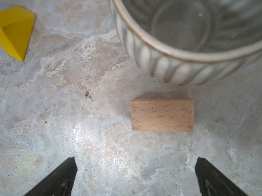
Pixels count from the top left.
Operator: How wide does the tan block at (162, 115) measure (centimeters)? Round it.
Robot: It measures about 3 centimeters.
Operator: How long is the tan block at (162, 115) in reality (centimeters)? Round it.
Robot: Roughly 6 centimeters.
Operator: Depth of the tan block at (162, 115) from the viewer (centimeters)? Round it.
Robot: It's 12 centimeters away.
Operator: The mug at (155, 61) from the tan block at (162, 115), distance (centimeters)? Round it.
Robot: They're about 7 centimeters apart.
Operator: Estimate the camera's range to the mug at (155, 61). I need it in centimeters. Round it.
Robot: Roughly 6 centimeters from the viewpoint.
